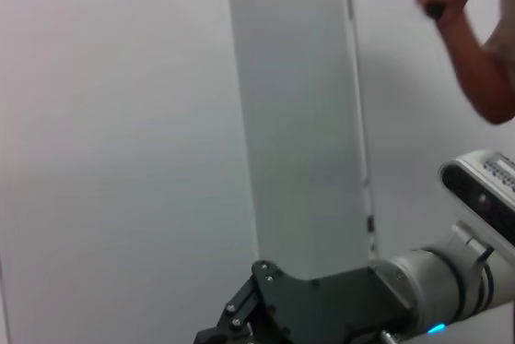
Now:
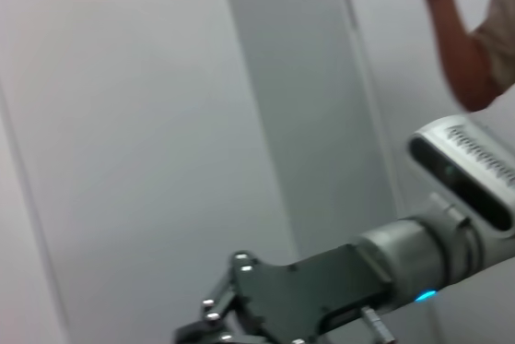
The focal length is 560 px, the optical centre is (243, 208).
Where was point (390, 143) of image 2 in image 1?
[365, 125]
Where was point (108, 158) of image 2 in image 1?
[69, 79]
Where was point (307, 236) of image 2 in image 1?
[268, 207]
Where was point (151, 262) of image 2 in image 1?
[100, 197]
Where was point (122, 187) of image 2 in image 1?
[80, 113]
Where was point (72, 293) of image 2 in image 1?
[10, 217]
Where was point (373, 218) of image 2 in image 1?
[337, 198]
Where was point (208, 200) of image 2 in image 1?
[169, 142]
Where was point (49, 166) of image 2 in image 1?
[4, 78]
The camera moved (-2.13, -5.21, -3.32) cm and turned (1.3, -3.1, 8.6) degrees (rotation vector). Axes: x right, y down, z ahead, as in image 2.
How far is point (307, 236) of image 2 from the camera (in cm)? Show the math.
Match in image 1: (268, 207)
Lens distortion: small
Without the rotation = (268, 207) rotated by (-1.3, 3.1, -8.6) degrees = (299, 214)
Shift in y = 214 - 236 = -22 px
Pixels from centre = 214 - 208 = 6 px
Depth = (focal length * move down - pixels from centre * move ahead) / shift = (560 * (-5.21) - 6 * (-3.32)) / (-22) = (-2917.6 - (-19.92)) / (-22) = -2897.68 / (-22) = 131.7 cm
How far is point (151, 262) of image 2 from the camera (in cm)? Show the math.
Match in image 1: (100, 197)
Lens distortion: small
Without the rotation = (100, 197) rotated by (-1.3, 3.1, -8.6) degrees = (133, 229)
Shift in y = 229 - 262 = -33 px
Pixels from centre = 229 - 208 = 21 px
Depth = (focal length * move down - pixels from centre * move ahead) / shift = (560 * (-5.21) - 21 * (-3.32)) / (-33) = (-2917.6 - (-69.72)) / (-33) = -2847.88 / (-33) = 86.3 cm
